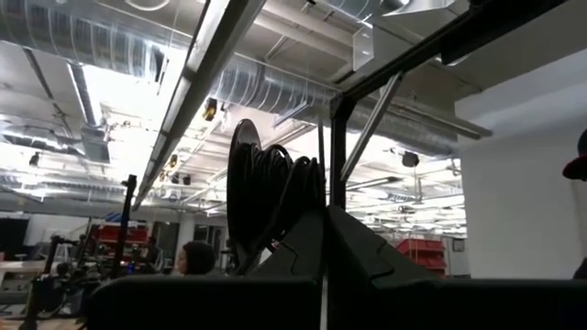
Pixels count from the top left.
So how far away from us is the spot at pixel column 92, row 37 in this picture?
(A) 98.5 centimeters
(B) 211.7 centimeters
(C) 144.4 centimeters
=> (B)
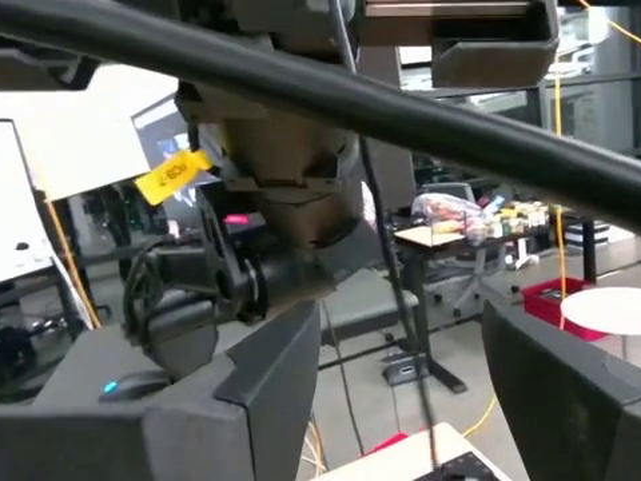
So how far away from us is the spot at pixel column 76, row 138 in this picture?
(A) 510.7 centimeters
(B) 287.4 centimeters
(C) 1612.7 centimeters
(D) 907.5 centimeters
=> (B)
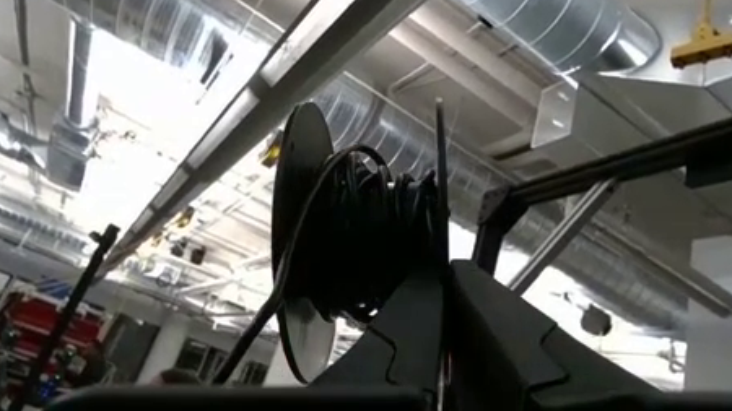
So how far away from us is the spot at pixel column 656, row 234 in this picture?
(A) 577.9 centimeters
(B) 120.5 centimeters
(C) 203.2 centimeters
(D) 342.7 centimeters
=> (D)
